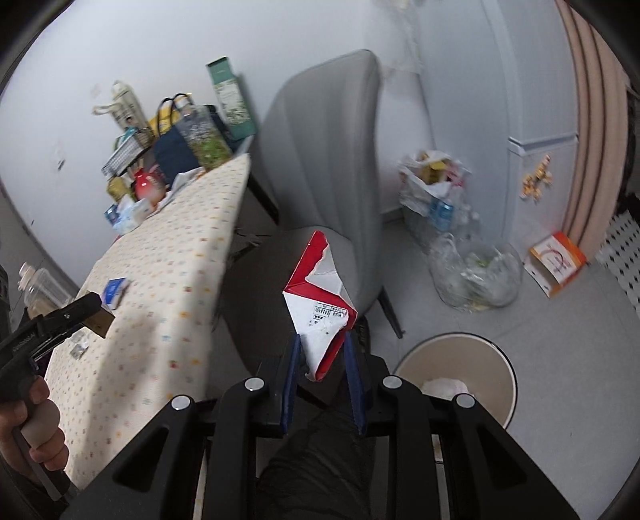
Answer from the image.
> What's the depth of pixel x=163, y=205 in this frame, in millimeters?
Its depth is about 568 millimeters.
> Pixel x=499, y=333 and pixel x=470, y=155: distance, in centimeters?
The distance is about 68 centimeters.
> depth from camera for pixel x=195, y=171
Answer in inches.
Somewhere near 24 inches.
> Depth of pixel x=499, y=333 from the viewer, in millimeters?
Depth: 709 millimeters.
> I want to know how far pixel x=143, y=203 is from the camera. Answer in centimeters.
Pixel x=143, y=203 sits about 58 centimeters away.
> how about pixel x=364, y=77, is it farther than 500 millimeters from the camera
no
